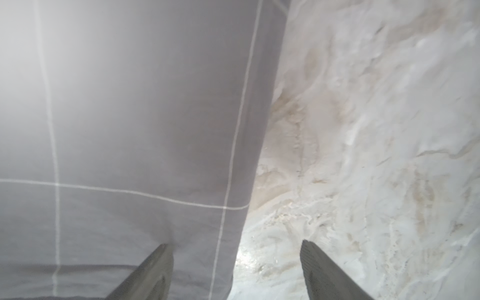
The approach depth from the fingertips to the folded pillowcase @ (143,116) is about 2cm.
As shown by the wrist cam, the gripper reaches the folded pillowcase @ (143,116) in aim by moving up.
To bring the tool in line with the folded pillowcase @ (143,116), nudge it left.
